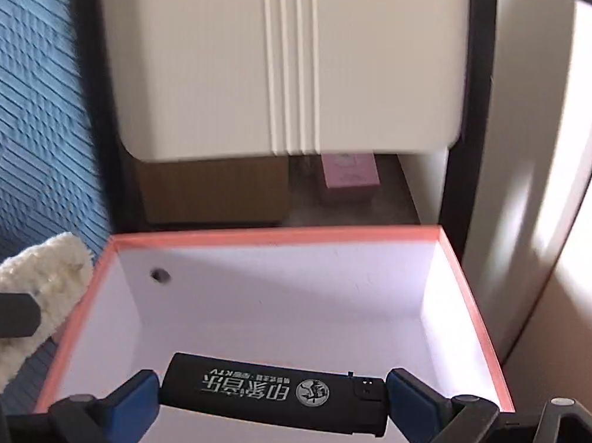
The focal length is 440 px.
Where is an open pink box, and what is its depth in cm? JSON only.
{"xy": [470, 321], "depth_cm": 30.0}
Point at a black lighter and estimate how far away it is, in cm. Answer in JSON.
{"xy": [274, 394], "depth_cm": 11.7}
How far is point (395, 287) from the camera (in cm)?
38.2
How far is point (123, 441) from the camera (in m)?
0.098
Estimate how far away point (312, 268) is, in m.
0.378
